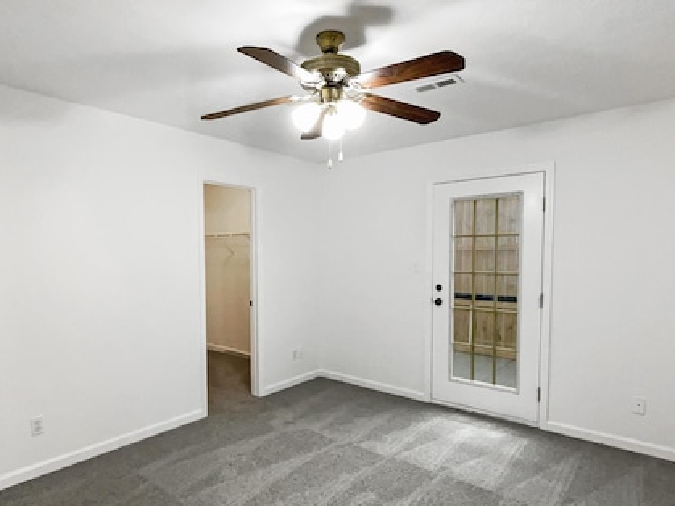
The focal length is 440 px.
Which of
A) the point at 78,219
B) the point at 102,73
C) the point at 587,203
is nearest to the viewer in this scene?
the point at 102,73

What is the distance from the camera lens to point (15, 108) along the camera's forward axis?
2574 millimetres

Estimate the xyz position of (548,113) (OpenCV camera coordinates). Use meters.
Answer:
(1.50, -0.99, 3.38)

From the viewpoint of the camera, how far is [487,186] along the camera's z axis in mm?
3842

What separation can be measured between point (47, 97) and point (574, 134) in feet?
12.0

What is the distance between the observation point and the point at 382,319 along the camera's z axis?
4472 mm

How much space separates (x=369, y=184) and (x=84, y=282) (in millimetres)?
2757

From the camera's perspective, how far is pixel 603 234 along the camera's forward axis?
132 inches

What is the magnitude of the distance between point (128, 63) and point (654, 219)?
11.2ft

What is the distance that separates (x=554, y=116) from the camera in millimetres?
3461

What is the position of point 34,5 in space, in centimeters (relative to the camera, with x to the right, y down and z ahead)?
(-122, -99, 174)

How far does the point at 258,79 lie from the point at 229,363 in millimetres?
3839

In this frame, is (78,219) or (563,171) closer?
(78,219)

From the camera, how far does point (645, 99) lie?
3091 mm

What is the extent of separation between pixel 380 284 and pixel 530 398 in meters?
1.63

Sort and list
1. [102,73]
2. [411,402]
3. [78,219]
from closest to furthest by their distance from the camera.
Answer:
[102,73], [78,219], [411,402]

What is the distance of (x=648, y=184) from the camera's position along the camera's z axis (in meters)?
3.18

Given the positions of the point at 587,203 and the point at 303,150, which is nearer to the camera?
the point at 587,203

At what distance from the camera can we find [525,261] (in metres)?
3.66

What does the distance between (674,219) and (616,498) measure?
1.79m

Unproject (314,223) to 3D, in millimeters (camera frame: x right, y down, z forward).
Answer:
(-262, -315, 4875)

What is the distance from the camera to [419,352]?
422 centimetres
